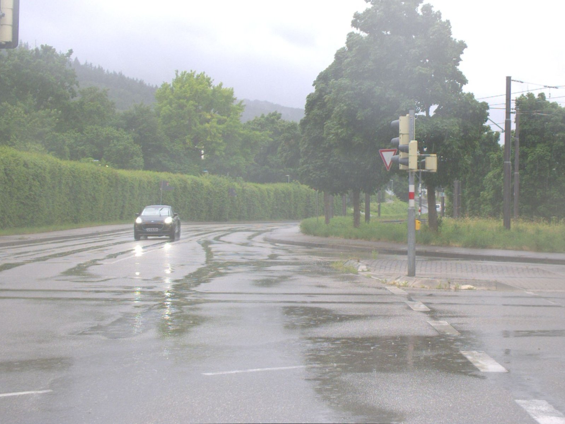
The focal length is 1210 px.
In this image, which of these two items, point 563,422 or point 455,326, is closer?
point 563,422

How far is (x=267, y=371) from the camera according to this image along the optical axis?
35.3 feet

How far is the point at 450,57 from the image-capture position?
4241 centimetres

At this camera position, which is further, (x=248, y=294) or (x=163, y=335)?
(x=248, y=294)

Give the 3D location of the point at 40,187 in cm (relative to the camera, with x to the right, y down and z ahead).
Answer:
(-1259, -129, 6297)

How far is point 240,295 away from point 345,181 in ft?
113

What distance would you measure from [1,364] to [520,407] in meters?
4.85

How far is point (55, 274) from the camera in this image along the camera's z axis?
24754mm

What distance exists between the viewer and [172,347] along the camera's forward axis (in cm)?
1238

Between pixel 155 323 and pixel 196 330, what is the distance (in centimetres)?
55

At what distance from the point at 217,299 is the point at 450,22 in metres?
25.6

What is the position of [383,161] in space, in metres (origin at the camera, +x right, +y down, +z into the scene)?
(3.62, -1.80, 43.47)

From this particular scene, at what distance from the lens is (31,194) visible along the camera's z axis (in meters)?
61.0

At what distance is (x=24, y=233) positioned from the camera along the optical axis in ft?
177

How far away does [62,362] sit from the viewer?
11.4 m

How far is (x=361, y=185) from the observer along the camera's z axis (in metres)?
54.2

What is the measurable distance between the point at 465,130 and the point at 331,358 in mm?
30695

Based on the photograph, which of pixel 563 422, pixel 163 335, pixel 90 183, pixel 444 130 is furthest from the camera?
pixel 90 183

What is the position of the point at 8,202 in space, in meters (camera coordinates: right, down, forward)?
(-12.69, -0.43, 56.03)

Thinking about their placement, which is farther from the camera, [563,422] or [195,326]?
[195,326]

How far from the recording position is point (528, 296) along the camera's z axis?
64.9 ft

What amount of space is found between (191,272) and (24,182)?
35.1 metres

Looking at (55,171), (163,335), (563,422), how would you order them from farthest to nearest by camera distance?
(55,171) → (163,335) → (563,422)
